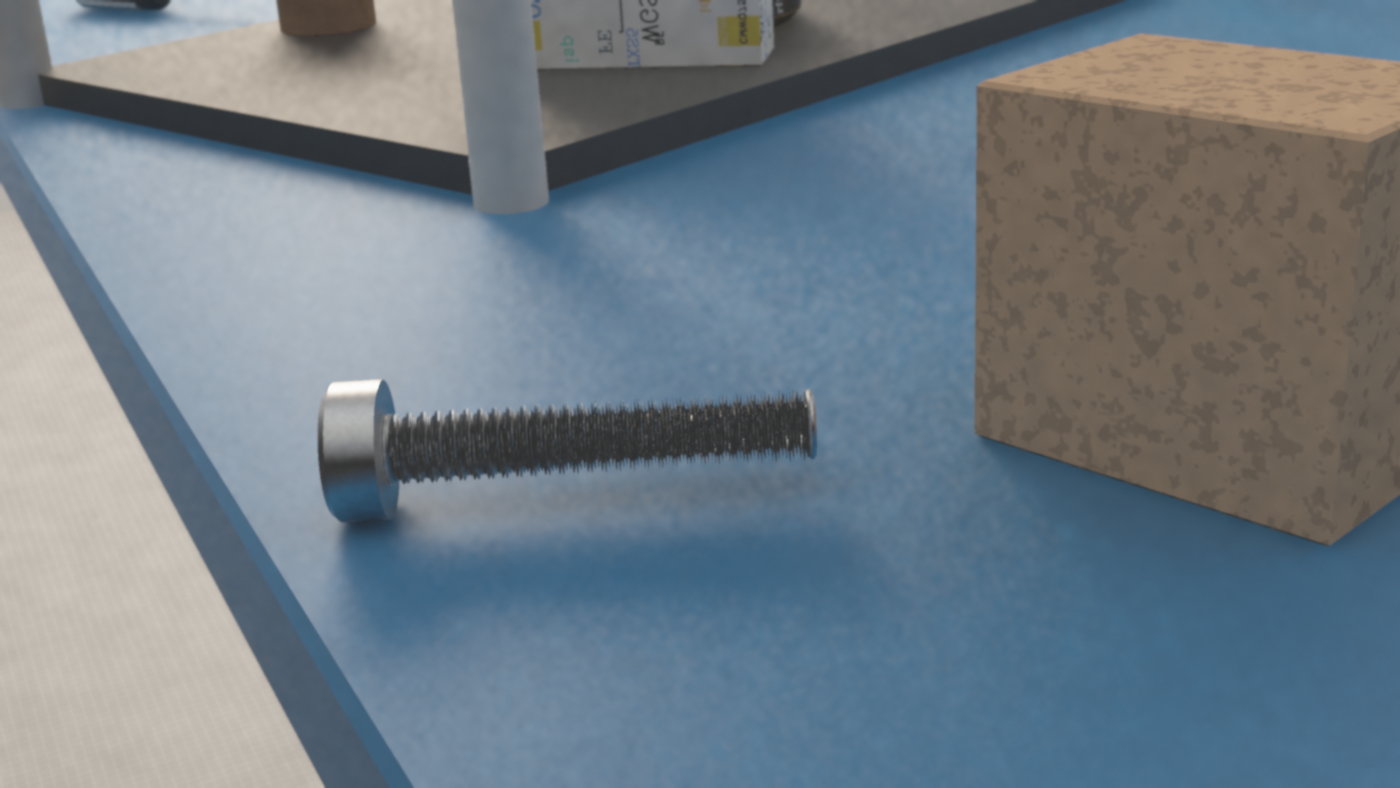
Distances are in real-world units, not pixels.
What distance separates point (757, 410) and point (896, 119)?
0.26m

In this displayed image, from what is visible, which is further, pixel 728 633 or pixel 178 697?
pixel 178 697

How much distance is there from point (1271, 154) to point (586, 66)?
344 millimetres

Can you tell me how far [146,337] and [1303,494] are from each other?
0.790ft

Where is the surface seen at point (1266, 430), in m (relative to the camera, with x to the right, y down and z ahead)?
(0.084, 0.005, 0.255)

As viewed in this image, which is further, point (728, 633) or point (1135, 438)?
point (1135, 438)

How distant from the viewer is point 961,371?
1.071ft

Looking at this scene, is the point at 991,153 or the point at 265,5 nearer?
the point at 991,153

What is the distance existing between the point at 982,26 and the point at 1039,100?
1.159 feet

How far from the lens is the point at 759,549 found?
263mm

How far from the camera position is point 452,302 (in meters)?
0.38

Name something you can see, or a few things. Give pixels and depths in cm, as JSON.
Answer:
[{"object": "bolt", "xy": [524, 440], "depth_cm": 27.4}]

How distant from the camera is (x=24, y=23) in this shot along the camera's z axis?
1.950ft

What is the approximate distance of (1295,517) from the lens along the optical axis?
0.839 feet

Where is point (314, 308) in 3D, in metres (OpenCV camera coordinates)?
(-0.086, -0.019, 0.382)

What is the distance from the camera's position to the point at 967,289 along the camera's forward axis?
14.57 inches

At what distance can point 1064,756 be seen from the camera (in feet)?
0.69

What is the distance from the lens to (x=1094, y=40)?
24.07 inches
